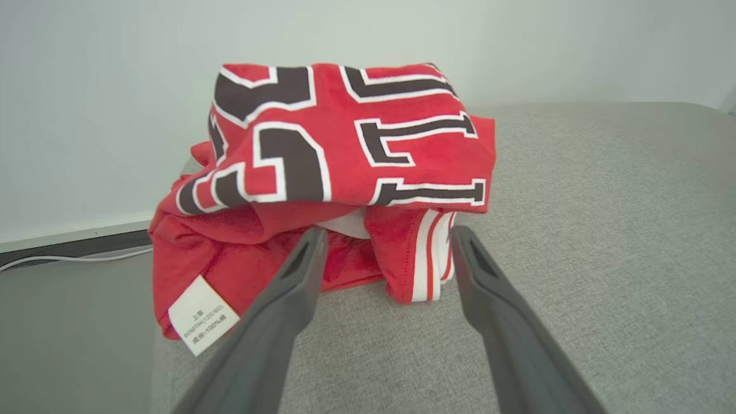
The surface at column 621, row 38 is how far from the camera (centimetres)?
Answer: It's about 58.2 centimetres away.
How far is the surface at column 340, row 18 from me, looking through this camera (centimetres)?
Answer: Close to 44.5 centimetres.
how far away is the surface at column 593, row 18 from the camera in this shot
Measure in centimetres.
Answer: Somewhere near 53.0 centimetres.
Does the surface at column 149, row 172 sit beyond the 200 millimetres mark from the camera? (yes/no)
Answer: Yes.
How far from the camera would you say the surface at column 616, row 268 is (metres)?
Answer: I'd estimate 0.226 metres.
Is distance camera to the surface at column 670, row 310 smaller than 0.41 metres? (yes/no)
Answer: Yes.
